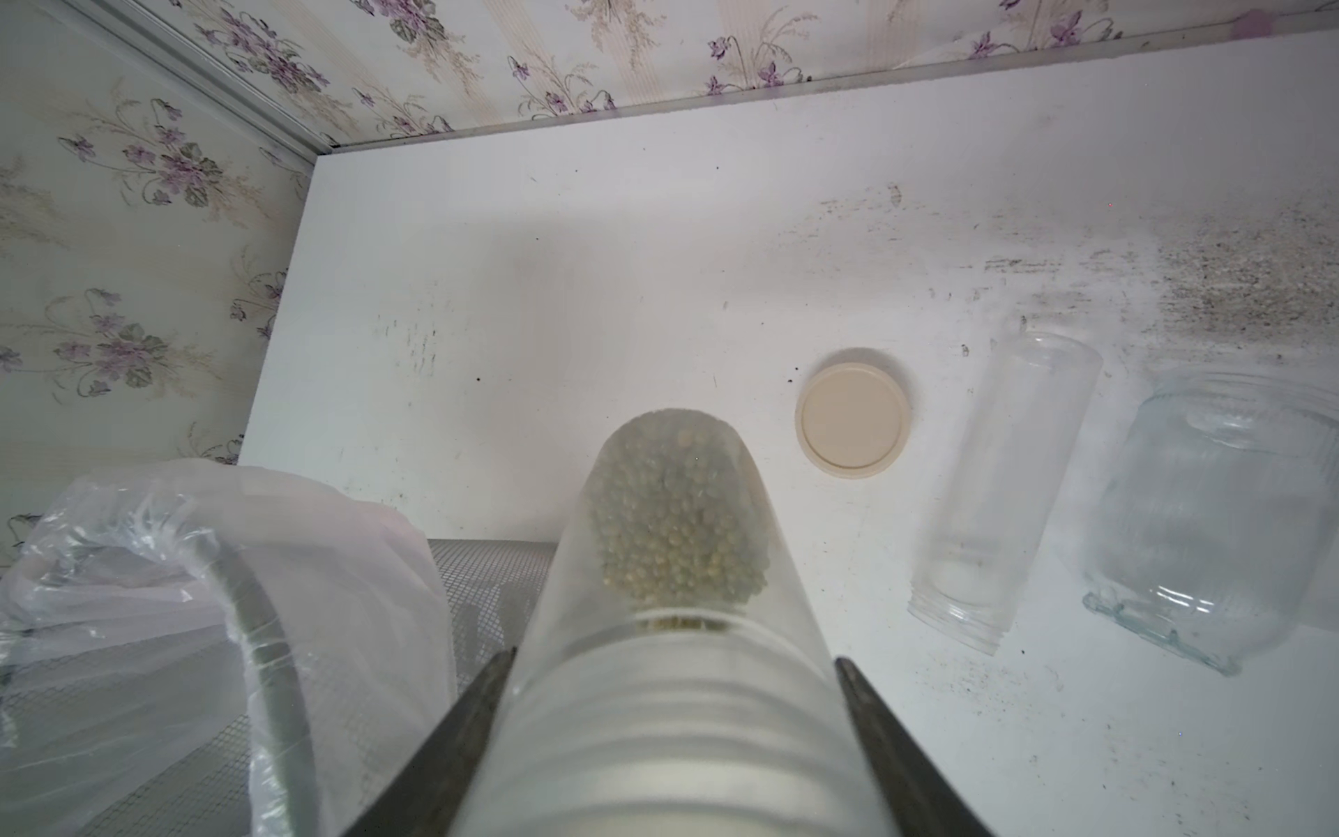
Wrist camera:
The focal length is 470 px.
**Question:** So how far away from us is the tan lid in this picture?
**Answer:** Approx. 35.2 centimetres.

**Question:** What's the minimum gripper opening that fits around the tan lid?
**Answer:** Approx. 8.0 centimetres.

